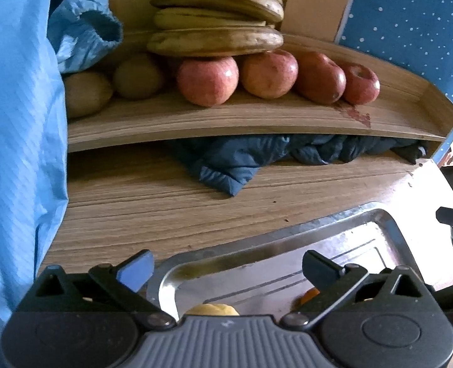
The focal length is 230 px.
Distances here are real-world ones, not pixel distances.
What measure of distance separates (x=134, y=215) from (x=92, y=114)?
118mm

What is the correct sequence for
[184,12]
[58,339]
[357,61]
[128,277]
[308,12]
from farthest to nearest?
1. [357,61]
2. [308,12]
3. [184,12]
4. [128,277]
5. [58,339]

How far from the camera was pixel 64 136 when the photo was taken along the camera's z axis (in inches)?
6.98

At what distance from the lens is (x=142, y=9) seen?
0.623 feet

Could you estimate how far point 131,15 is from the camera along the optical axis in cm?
19.2

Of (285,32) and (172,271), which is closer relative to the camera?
(172,271)

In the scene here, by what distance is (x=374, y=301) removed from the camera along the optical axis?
55 mm

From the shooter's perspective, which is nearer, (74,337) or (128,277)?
(74,337)

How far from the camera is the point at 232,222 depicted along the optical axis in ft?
0.76

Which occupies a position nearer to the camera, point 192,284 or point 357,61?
point 192,284

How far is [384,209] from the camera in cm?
24.5

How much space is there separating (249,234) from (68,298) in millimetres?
185

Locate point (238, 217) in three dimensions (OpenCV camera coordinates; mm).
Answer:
(12, 34, 236)

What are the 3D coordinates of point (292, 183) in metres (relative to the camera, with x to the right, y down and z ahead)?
(0.078, -0.001, 0.269)

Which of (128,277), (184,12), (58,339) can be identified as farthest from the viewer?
(184,12)

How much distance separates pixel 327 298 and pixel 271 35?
8.55 inches

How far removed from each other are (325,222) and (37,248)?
0.31 meters

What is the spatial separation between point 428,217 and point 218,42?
0.38m

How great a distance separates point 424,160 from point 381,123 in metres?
0.21

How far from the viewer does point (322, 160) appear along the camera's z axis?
11.46 inches

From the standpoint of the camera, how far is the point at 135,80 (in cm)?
20.7

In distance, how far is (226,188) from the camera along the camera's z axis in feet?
0.80

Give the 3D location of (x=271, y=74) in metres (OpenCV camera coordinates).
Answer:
(0.046, -0.114, 0.219)
